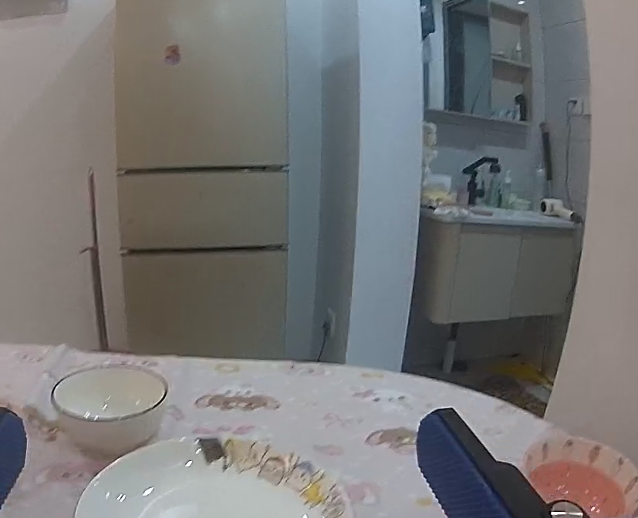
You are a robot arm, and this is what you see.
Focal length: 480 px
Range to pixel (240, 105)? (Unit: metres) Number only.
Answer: 1.340
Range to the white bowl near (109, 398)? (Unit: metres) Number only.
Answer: 0.448
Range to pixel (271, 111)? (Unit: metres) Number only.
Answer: 1.368
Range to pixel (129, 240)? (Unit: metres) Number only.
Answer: 1.345
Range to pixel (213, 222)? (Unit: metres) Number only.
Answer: 1.397
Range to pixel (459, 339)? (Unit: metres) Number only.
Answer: 2.308
